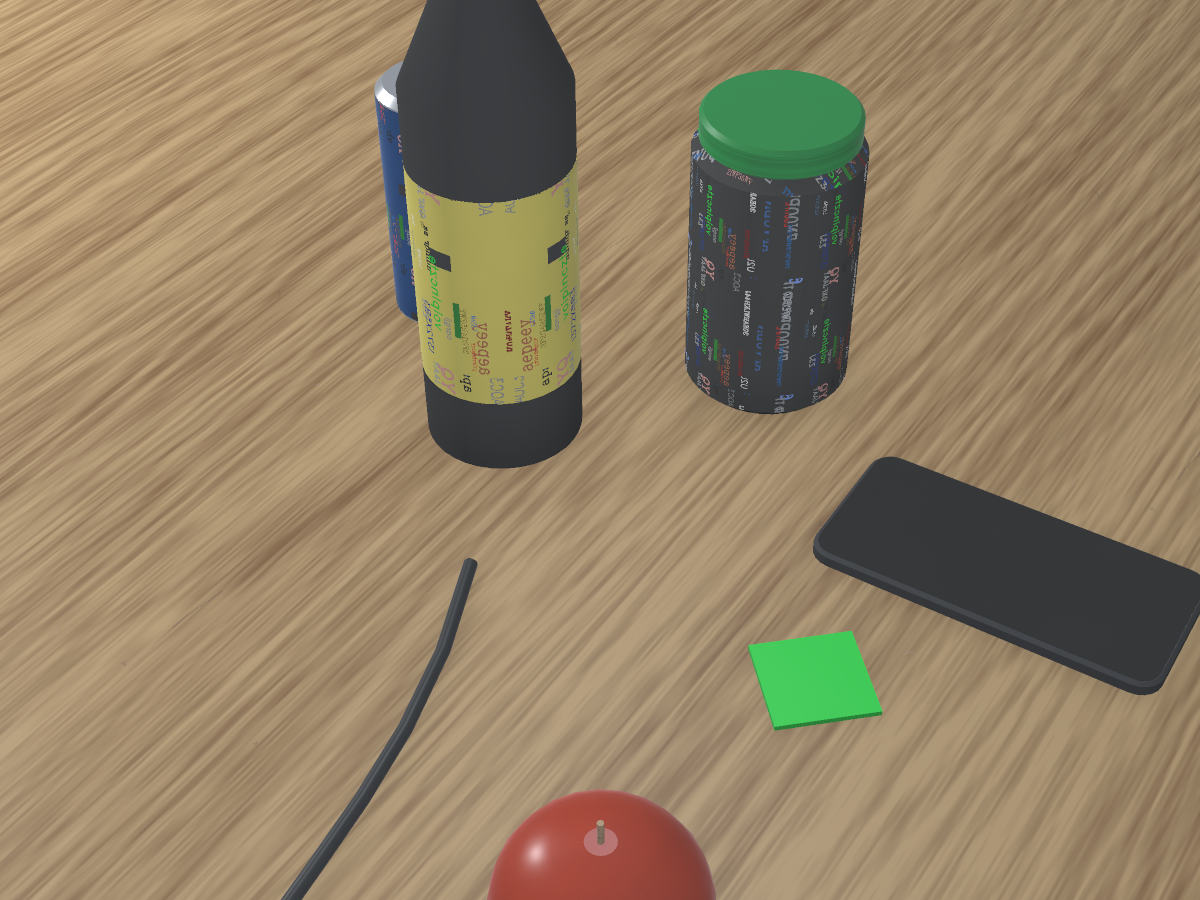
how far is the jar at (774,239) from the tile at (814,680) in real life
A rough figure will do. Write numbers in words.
eight inches
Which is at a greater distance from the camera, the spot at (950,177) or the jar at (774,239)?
the spot at (950,177)
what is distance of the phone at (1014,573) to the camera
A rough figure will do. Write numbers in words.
thirty inches
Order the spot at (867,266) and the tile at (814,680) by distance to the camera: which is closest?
the tile at (814,680)
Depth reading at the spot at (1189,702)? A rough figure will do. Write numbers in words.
twenty-nine inches
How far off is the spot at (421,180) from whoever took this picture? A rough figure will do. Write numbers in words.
twenty-nine inches
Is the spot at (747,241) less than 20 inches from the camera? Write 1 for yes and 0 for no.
0
